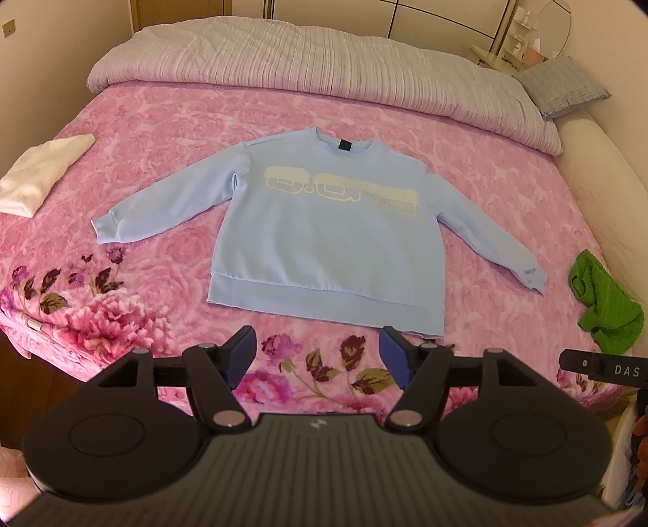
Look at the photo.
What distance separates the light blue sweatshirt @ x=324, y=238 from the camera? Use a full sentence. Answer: Along the camera's viewing axis, the light blue sweatshirt @ x=324, y=238 is 57.8 centimetres out.
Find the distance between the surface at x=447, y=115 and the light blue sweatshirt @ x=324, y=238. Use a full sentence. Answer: The 3D distance between the surface at x=447, y=115 and the light blue sweatshirt @ x=324, y=238 comes to 72.9 centimetres.
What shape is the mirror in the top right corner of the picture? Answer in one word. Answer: Round
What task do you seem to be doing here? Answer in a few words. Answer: Folding a sweatshirt
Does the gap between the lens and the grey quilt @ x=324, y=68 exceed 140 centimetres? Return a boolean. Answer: False
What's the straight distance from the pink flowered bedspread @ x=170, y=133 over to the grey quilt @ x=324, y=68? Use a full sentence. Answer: As the crow flies, the pink flowered bedspread @ x=170, y=133 to the grey quilt @ x=324, y=68 is 53.0 centimetres.
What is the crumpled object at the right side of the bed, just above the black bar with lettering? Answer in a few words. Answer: A green cloth
